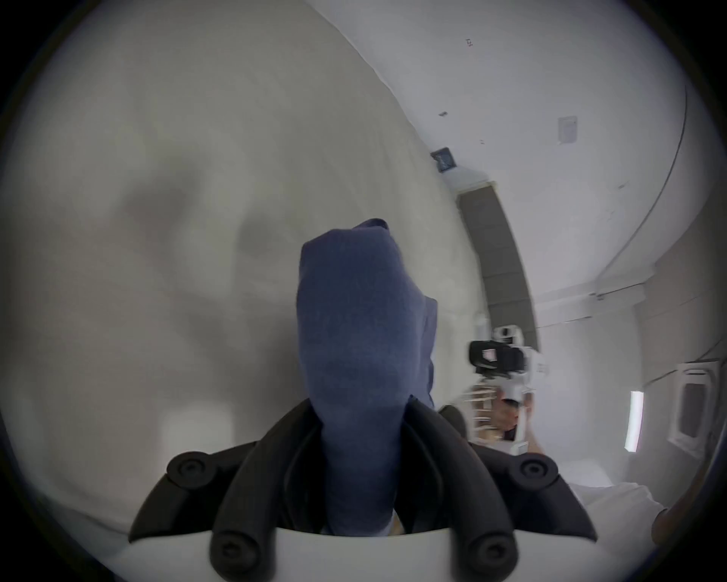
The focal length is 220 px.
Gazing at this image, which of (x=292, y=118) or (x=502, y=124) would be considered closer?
(x=292, y=118)

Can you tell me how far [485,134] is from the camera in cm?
86.3

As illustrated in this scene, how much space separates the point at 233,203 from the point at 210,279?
0.056 metres

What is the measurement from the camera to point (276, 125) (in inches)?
6.25

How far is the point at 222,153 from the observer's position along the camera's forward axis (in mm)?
114

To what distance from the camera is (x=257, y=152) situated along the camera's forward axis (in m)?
0.140

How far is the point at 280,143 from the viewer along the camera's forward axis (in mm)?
161

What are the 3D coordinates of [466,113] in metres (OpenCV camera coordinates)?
(0.524, -0.913, 0.768)

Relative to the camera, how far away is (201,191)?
10.3 centimetres

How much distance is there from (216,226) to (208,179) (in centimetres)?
3.6

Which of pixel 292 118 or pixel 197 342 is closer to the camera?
pixel 197 342

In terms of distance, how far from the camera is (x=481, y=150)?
0.968m

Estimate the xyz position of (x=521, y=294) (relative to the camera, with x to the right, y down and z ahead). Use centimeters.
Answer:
(88.5, 1.7, 100.6)

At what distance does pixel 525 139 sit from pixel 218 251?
154.0 cm

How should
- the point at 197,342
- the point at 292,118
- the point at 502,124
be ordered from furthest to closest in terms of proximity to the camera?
the point at 502,124 → the point at 292,118 → the point at 197,342

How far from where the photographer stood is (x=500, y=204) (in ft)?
3.895

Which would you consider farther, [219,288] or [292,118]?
[292,118]

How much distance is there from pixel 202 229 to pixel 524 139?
153.9 cm

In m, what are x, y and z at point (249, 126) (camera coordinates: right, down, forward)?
(-0.100, -0.144, 0.134)

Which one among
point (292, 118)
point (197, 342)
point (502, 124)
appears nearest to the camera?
point (197, 342)

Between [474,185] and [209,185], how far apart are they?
156.8 cm

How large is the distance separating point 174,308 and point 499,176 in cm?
165.3

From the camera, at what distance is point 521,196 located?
1.255m
